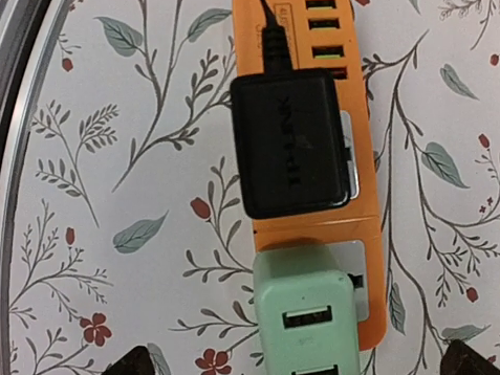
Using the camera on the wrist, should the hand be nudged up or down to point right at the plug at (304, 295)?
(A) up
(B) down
(A) up
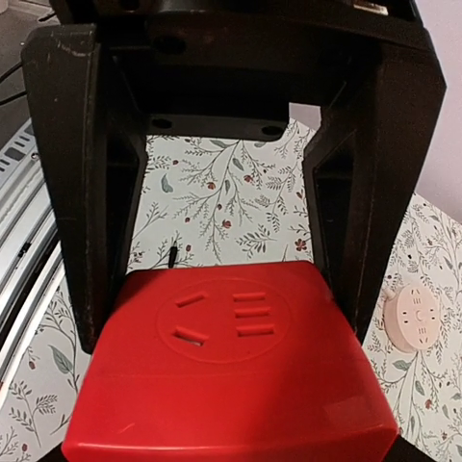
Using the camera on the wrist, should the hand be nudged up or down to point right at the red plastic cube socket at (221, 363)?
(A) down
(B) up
(B) up
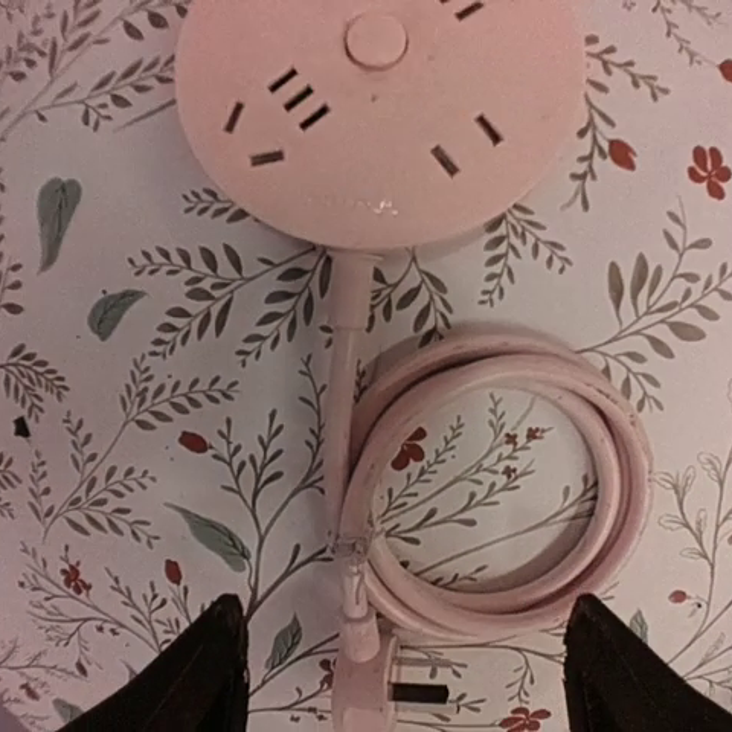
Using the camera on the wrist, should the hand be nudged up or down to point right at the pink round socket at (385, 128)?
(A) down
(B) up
(B) up
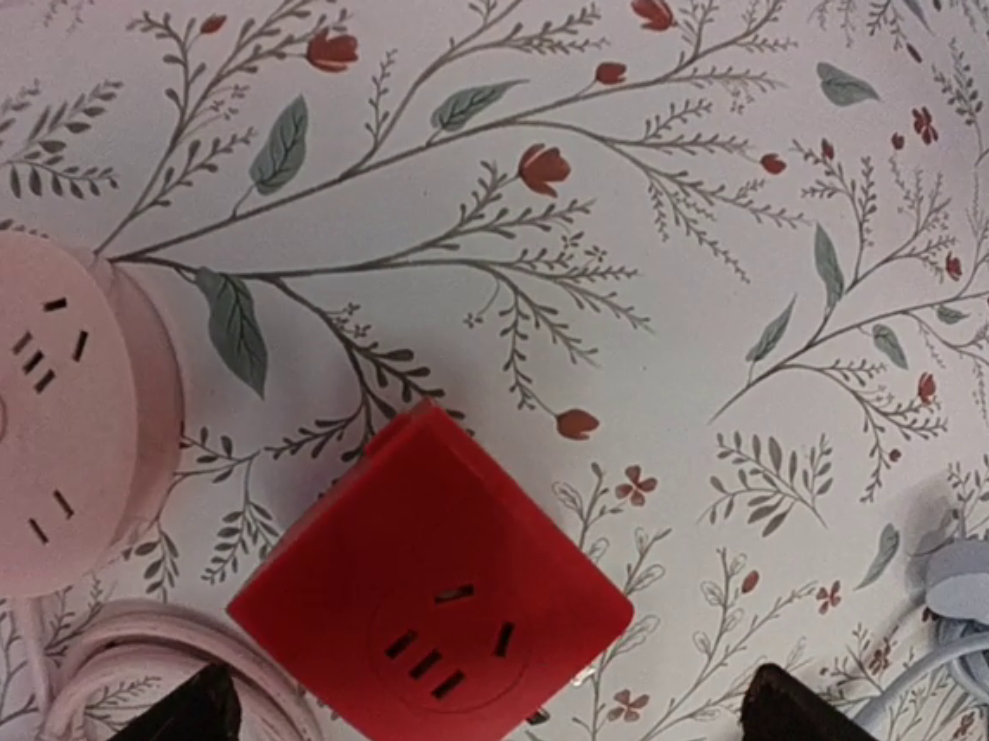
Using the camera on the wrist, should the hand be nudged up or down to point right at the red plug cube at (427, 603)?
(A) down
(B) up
(B) up
